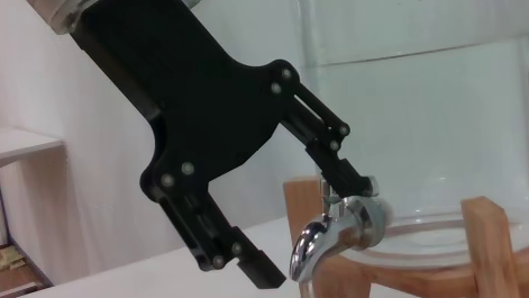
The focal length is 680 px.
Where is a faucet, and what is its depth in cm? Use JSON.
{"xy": [358, 228], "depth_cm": 40.2}
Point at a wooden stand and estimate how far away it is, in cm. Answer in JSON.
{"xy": [505, 286], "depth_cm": 36.2}
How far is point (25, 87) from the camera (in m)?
2.28
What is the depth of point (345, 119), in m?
0.41
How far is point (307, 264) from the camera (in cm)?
38.3
